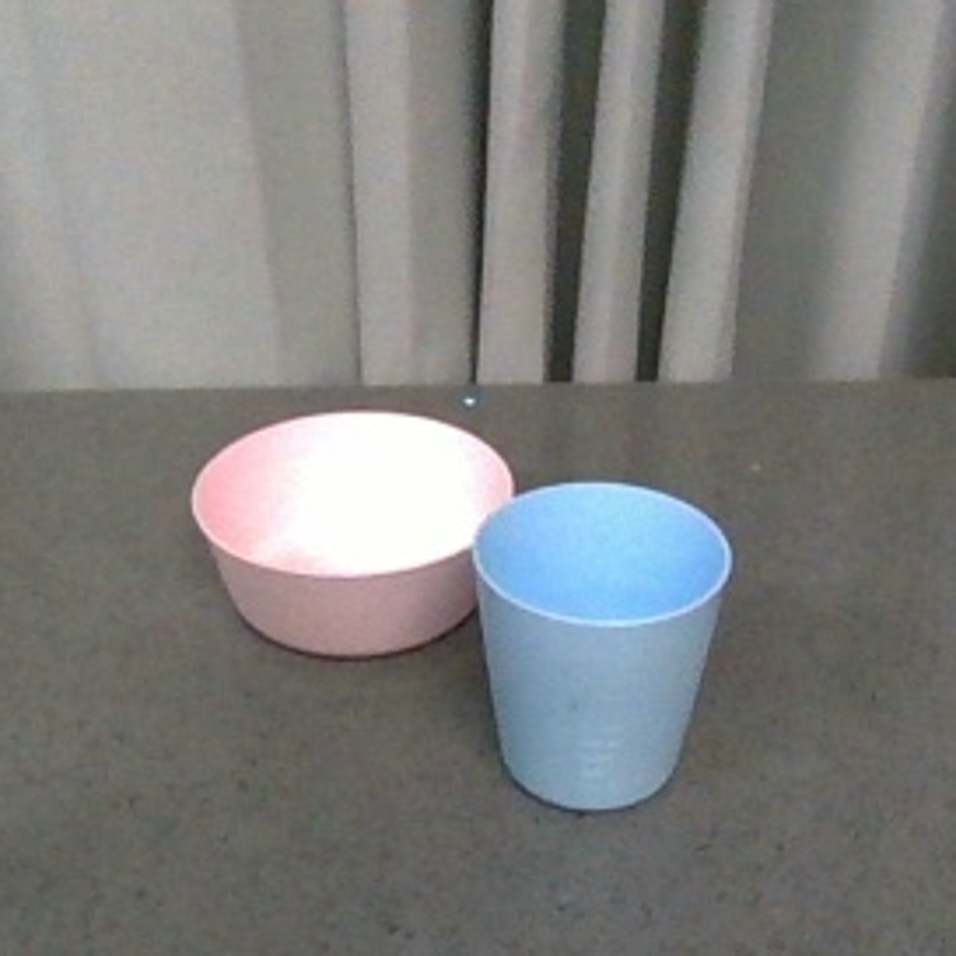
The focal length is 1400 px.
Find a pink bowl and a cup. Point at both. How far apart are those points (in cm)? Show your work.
Pink bowl: at (337, 520), depth ~ 58.0 cm
Cup: at (604, 579), depth ~ 46.0 cm
Difference in the image plane ~ 9.9 cm
Depth difference = 58.0 - 46.0 = 12.0 cm
Straight-line distance = sqrt(difference in the image plane**2 + depth difference**2) = sqrt(9.9**2 + 12.0**2) = 15.6 cm
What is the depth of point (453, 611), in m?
0.513
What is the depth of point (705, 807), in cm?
44.1
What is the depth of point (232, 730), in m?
0.477
